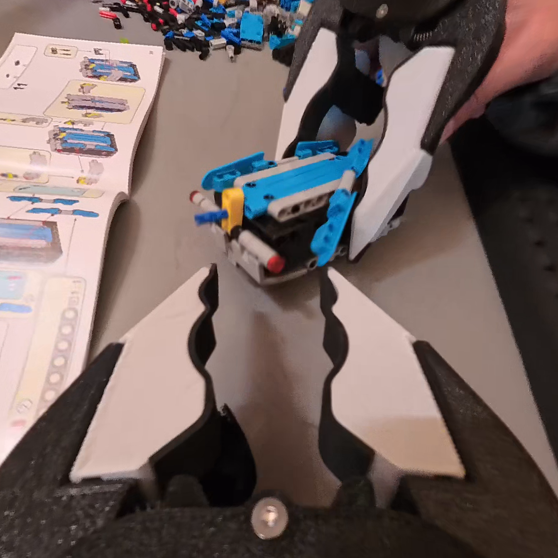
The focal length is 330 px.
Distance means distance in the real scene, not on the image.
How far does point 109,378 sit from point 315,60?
0.637ft

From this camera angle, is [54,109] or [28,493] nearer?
[28,493]

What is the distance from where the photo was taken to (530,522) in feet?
0.173

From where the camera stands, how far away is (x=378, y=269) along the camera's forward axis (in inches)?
9.09

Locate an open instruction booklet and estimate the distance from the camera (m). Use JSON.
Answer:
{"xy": [5, 204], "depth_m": 0.187}

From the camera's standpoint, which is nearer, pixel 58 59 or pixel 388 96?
pixel 388 96

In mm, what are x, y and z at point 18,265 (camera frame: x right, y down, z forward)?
(-136, -6, 174)

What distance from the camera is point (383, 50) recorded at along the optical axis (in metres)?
0.191

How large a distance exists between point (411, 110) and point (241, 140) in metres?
0.159

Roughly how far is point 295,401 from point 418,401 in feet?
0.353

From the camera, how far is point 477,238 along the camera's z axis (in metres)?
0.264

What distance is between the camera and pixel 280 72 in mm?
351

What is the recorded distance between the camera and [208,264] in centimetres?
21.1

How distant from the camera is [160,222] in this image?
0.223 m

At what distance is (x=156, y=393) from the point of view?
2.95 inches

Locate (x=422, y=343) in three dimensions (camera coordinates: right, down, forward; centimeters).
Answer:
(4.0, 1.8, 9.2)

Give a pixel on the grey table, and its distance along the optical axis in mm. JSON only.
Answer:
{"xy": [221, 109], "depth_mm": 302}

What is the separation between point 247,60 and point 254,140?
12.3 centimetres

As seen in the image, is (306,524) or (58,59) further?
(58,59)
